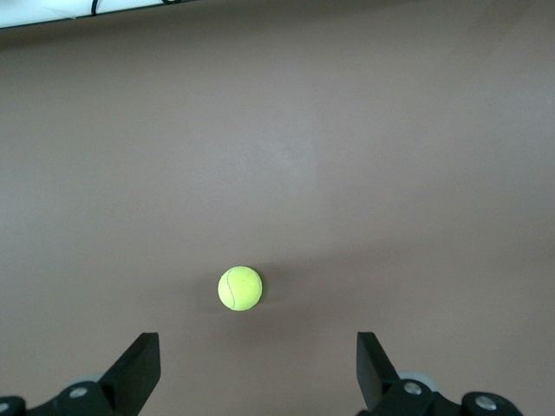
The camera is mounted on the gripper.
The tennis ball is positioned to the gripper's left.
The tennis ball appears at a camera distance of 48.9 cm.
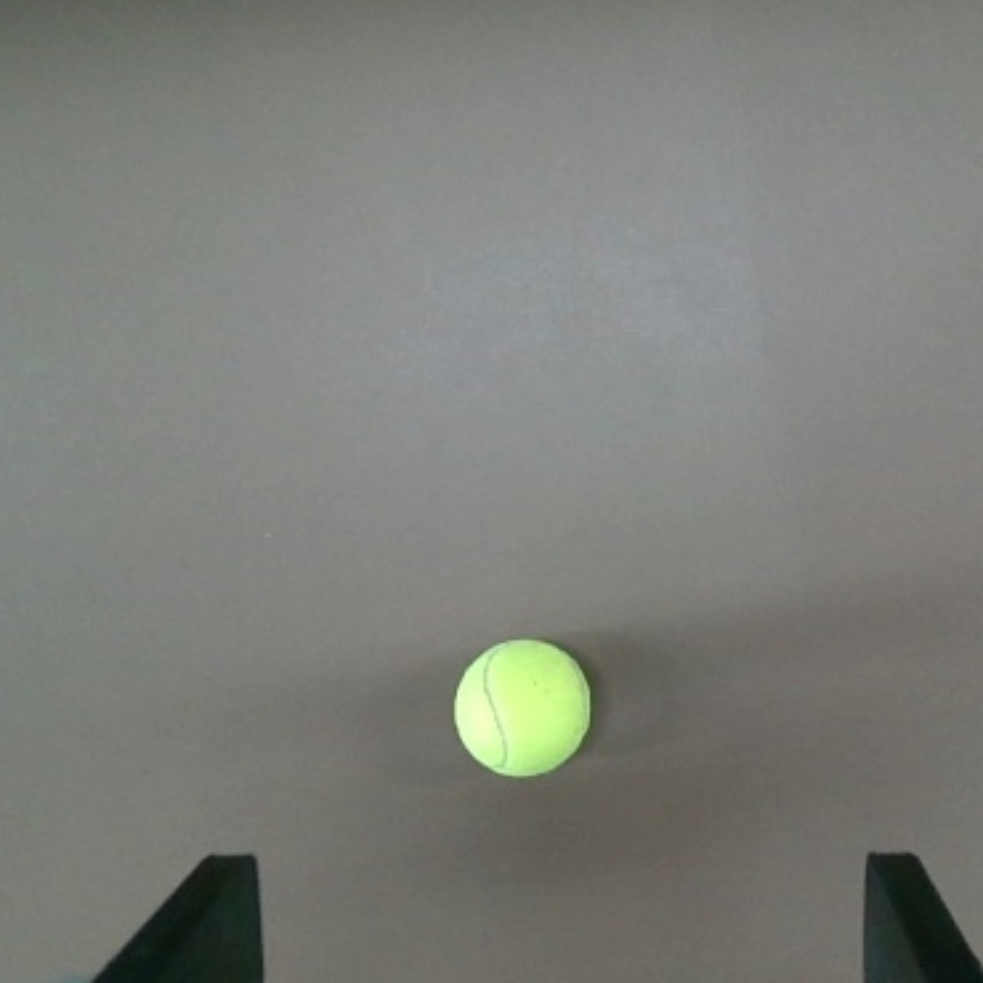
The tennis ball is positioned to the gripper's left.
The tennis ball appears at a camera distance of 48.5 cm.
